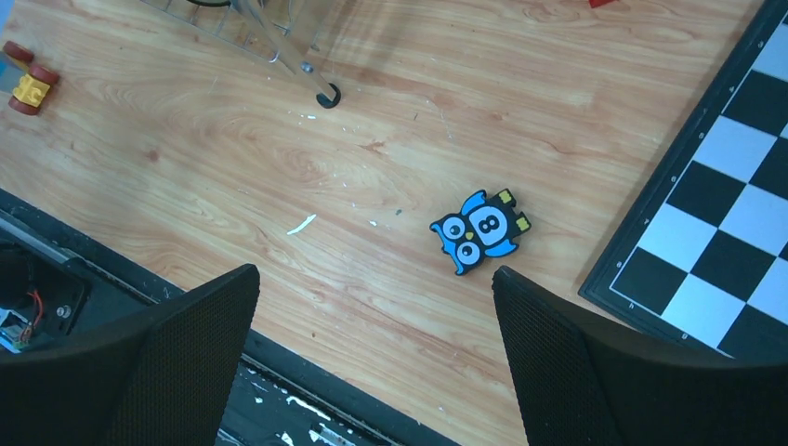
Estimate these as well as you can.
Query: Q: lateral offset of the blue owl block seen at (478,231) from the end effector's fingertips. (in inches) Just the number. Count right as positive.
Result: 2.9
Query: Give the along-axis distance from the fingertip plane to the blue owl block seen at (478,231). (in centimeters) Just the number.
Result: 11.5
